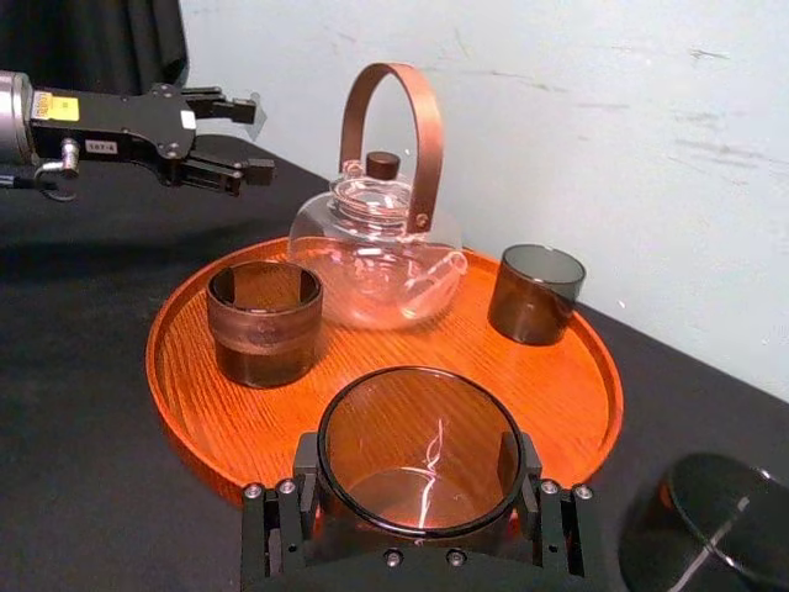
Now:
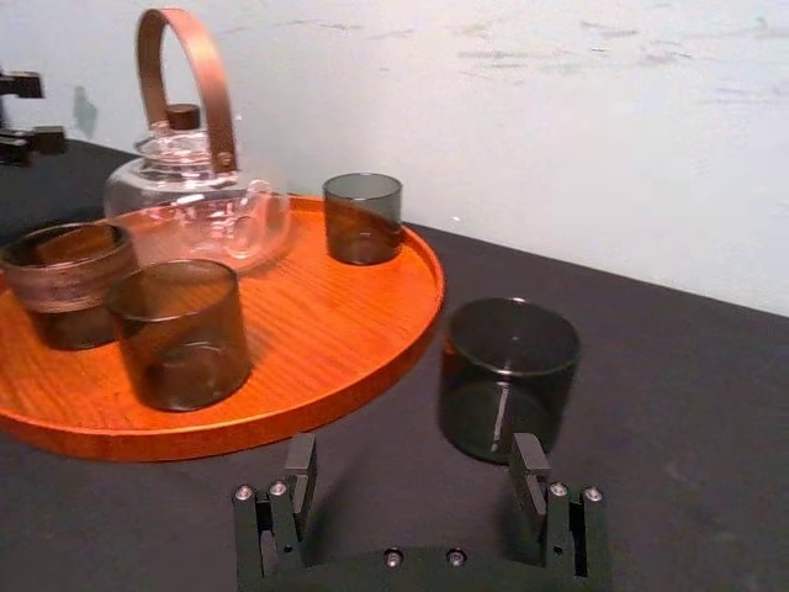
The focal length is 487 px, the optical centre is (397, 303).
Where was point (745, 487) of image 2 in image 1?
out of view
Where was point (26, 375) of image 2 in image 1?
[209, 408]
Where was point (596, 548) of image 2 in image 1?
on the gripper
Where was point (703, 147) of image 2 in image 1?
out of view
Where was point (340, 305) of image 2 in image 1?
[505, 390]
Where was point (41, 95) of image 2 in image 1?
[252, 121]
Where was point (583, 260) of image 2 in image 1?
[771, 387]
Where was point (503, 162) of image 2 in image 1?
[698, 261]
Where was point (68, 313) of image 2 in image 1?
[255, 355]
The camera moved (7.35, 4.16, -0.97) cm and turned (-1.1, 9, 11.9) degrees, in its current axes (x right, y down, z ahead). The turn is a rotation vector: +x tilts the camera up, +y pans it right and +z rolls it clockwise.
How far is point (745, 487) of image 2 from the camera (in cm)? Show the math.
Match in image 1: out of view, so can't triangulate
Estimated depth ≈ 22.9 cm
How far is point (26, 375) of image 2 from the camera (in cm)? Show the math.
Match in image 1: (209, 408)
Lens distortion: small
Corrected for the turn = (209, 408) rotated by (1.1, -9, -11.9) degrees = (144, 453)
Shift in x = 144 − 26 = 118 px
Pixels from centre = 144 − 397 = -253 px
Depth = (focal length × move right − pixels from centre × move ahead) ÷ shift = (487 × 7.35 − (-253) × (-0.97)) ÷ 118 = (3579.45 − 245.41) ÷ 118 = 3334.04 ÷ 118 = 28.3 cm
